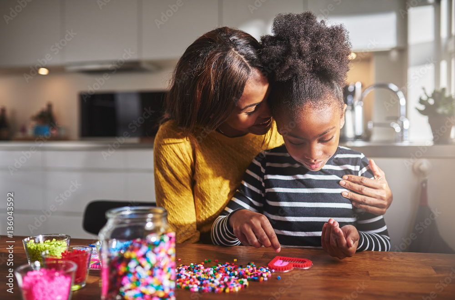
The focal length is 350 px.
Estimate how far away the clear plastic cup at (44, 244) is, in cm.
67.8
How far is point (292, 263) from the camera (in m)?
0.701
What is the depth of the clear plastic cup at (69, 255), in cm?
61.9
